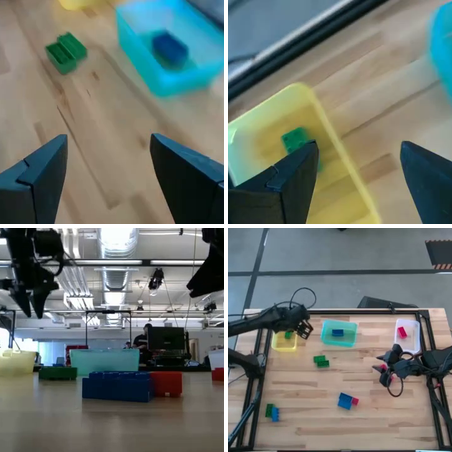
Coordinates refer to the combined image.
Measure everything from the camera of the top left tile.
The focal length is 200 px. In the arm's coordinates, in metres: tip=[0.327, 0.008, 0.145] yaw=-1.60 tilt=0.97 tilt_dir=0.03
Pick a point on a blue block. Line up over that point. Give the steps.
Blue block: pixel (169, 46)
Going straight down, the gripper lands at: (115, 202)
Gap right in the picture ~ 0.109 m
Gap up in the picture ~ 0.252 m
Picture right, in the arm's axes = (cos(yaw), sin(yaw)) = (cos(-1.60), sin(-1.60)) = (-0.029, -1.000)
Picture up, in the arm's axes = (-sin(yaw), cos(yaw)) = (1.000, -0.029)
Move = gap right * picture right + gap up * picture up = 0.109 * (-0.029, -1.000) + 0.252 * (1.000, -0.029) = (0.249, -0.116) m
New position = tip + move = (0.327, 0.008) + (0.249, -0.116) = (0.576, -0.108) m
Distance to move = sqrt(0.249**2 + (-0.116)**2) = 0.275 m
Lined up already (within 0.02 m)? 0.275 >= 0.02, so no
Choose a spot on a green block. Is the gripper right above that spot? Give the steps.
Green block: pixel (64, 52)
Going straight down, the gripper lands at: (115, 202)
Gap right in the picture ~ -0.078 m
Gap up in the picture ~ 0.247 m
Picture right, in the arm's axes = (cos(yaw), sin(yaw)) = (cos(-1.60), sin(-1.60)) = (-0.029, -1.000)
Picture up, in the arm's axes = (-sin(yaw), cos(yaw)) = (1.000, -0.029)
Move = gap right * picture right + gap up * picture up = -0.078 * (-0.029, -1.000) + 0.247 * (1.000, -0.029) = (0.249, 0.071) m
New position = tip + move = (0.327, 0.008) + (0.249, 0.071) = (0.576, 0.079) m
Distance to move = sqrt(0.249**2 + 0.071**2) = 0.259 m
Lined up (within 0.02 m)? 0.259 >= 0.02, so no
